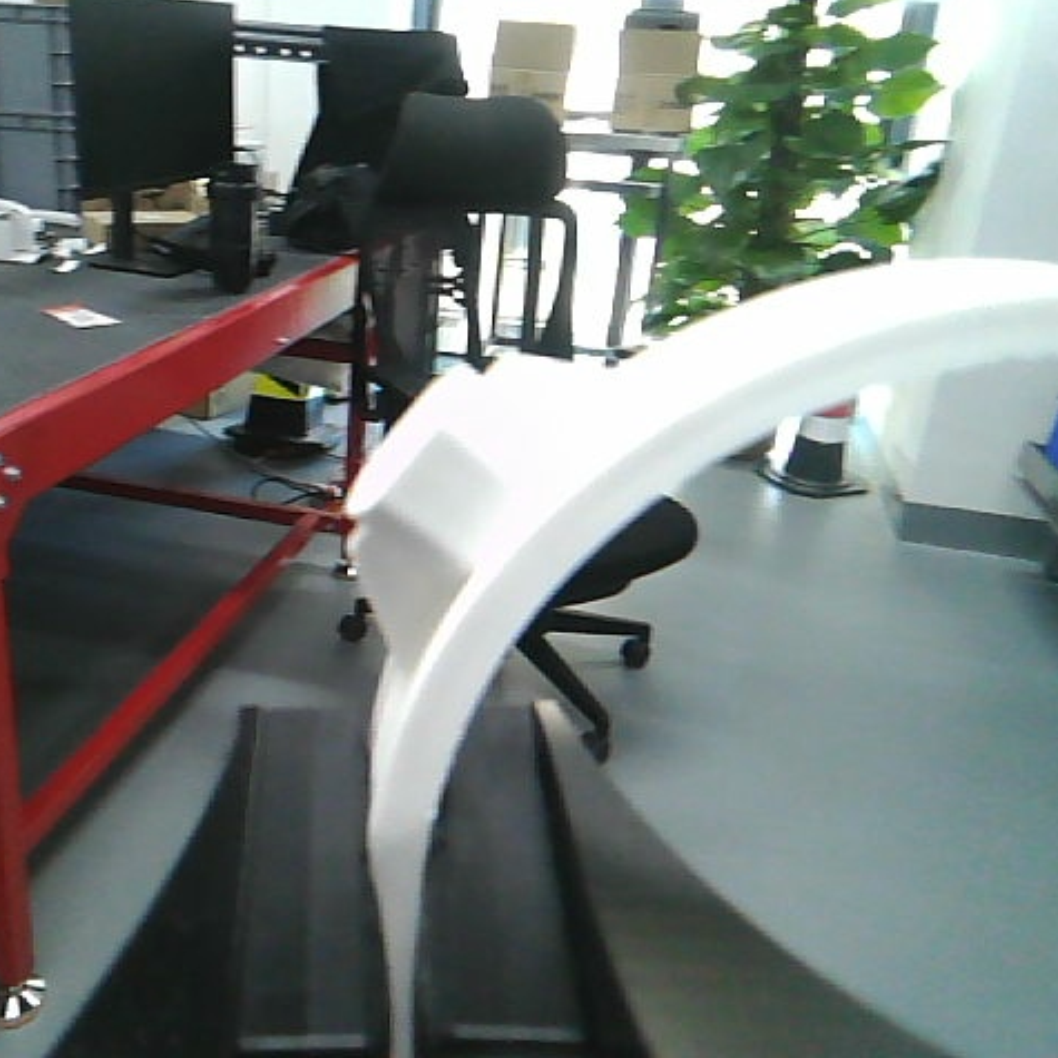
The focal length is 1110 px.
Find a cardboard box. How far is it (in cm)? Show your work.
Position in the image: (533, 56)
Edges: (492, 60), (567, 71)
Apparent size = sqrt((567 - 492)**2 + (71 - 60)**2) = 76 px
True size ~ 22.6 cm
Depth = focal length * true size / apparent size = 1110 * 22.6 / 76 = 330.1 cm
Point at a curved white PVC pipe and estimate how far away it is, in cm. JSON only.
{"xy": [522, 462], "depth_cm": 9.1}
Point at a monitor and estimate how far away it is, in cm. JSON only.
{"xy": [152, 56], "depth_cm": 188.0}
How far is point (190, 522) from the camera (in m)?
2.809
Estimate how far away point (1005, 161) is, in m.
2.483
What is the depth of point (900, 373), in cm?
8.2
